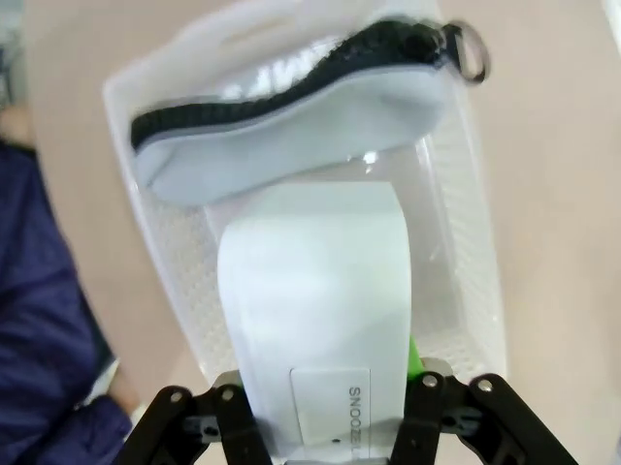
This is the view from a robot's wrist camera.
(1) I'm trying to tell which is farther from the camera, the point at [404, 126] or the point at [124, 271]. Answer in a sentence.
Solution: The point at [124, 271] is the more distant one.
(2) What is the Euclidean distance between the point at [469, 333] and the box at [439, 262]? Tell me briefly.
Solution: approx 8.0 cm
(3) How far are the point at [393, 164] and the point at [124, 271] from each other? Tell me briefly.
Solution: Estimated: 27.0 cm.
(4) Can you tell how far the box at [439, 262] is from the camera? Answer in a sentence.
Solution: It's 28.0 cm away.
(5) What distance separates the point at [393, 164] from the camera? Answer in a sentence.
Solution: The camera is 26.3 cm from the point at [393, 164].
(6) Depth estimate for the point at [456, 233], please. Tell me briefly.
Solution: Roughly 27.3 cm.
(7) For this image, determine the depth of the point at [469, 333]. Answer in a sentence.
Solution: I'd estimate 29.4 cm.
